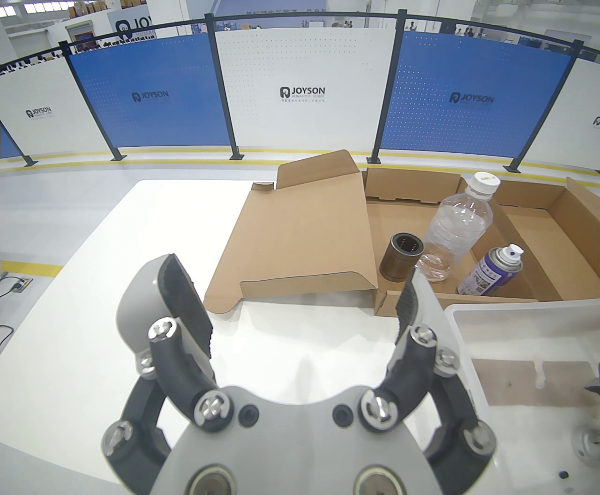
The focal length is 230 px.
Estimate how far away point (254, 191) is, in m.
0.554
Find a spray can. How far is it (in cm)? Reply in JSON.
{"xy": [492, 273], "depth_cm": 29.1}
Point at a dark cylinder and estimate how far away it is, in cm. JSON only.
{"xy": [401, 257], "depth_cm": 33.5}
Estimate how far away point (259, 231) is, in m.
0.448
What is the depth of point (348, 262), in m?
0.337
